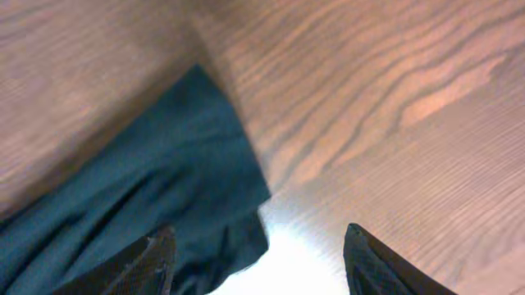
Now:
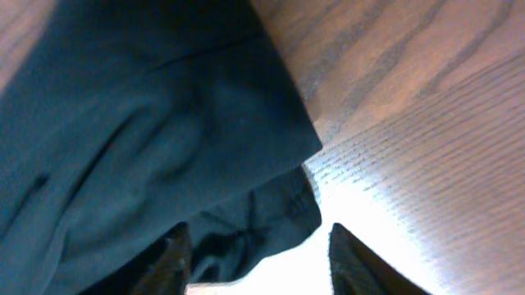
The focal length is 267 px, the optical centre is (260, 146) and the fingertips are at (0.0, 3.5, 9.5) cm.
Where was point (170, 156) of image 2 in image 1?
[175, 201]
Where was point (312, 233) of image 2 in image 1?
[263, 254]
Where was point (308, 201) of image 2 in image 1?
[260, 233]
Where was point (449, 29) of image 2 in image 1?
[336, 136]
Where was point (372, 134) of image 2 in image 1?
[298, 191]
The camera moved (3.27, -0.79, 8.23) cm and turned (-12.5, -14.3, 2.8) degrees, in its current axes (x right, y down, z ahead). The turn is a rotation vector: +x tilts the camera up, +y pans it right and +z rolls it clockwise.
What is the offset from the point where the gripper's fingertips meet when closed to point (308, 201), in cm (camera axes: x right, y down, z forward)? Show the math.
Match in image 1: (260, 233)
Lens distortion: small
Without the rotation = (260, 233) rotated by (12.5, 14.3, -2.8) degrees = (330, 172)
Disparity in y = 172 - 201 = -29 px
Pixels from centre = 172 - 146 = 26 px
Depth = (focal length * move down - pixels from centre * move ahead) / disparity = (267 * (-0.79) - 26 * 8.23) / (-29) = (-210.93 - 213.98) / (-29) = -424.91 / (-29) = 14.7 cm
Right of the camera = (x - centre x) * depth / focal length = (308 - 260) * 14.7 / 267 = 2.6 cm
Down from the camera = (y - centre y) * depth / focal length = (201 - 146) * 14.7 / 267 = 3.0 cm
Offset = (right, down, depth) - fingertips = (2.6, 3.0, 14.7) - (0.0, 3.5, 9.5) = (2.6, -0.5, 5.2) cm
Is that point where the fingertips would close? no
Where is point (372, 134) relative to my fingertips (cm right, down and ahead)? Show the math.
Match in image 1: (298, 191)
Lens distortion: small
Without the rotation = (298, 191) rotated by (12.5, 14.3, -2.8) degrees = (370, 129)
Disparity in y = 129 - 134 = -5 px, too small to triangulate
Estimated depth ~ 13.3 cm
Right of the camera = (x - centre x) * depth / focal length = (372 - 260) * 13.3 / 267 = 5.6 cm
Down from the camera = (y - centre y) * depth / focal length = (134 - 146) * 13.3 / 267 = -0.6 cm
Offset = (right, down, depth) - fingertips = (5.6, -0.6, 13.3) - (0.0, 3.5, 9.5) = (5.6, -4.1, 3.8) cm
Is that point where the fingertips would close? no
